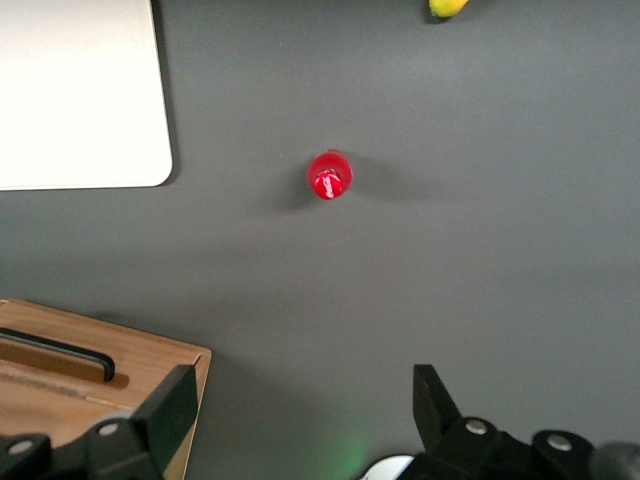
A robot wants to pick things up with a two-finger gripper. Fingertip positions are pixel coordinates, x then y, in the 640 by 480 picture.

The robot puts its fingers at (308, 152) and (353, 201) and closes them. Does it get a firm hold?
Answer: Yes

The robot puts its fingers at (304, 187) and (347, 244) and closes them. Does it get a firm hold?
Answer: No

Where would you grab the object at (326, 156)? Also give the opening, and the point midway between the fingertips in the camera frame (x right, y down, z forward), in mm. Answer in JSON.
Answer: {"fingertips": [[302, 173], [351, 174]], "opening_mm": 50, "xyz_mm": [2, -68, 393]}

